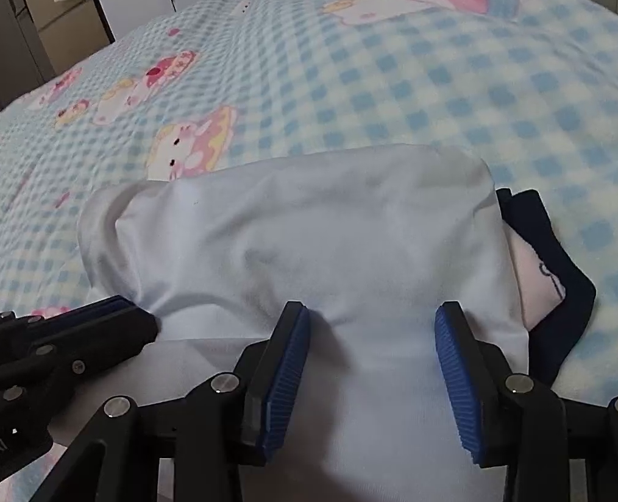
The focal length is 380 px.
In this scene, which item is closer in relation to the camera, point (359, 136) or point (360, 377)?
point (360, 377)

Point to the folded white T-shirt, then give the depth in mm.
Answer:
[310,236], 123 mm

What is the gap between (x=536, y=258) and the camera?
0.368 feet

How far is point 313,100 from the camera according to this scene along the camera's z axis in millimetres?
272

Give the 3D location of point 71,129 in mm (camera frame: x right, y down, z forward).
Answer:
(-462, -211, 579)

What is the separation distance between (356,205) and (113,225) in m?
0.112

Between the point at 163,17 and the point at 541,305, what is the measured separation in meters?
1.196

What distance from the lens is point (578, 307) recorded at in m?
0.100

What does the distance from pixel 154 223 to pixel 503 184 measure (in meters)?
0.164

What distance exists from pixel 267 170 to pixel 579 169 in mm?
146

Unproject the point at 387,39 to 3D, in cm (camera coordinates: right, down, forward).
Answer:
(5.6, -16.2, 25.1)

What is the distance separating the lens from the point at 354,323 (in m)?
0.112

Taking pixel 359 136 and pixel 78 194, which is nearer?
pixel 359 136

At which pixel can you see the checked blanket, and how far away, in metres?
(584,113), 0.151 metres

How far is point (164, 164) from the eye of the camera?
36.7 cm

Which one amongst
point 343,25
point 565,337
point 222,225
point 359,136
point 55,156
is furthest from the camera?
point 55,156

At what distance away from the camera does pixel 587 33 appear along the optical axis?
17.5cm

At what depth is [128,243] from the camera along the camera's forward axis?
0.496ft

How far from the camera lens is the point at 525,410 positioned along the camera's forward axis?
62mm
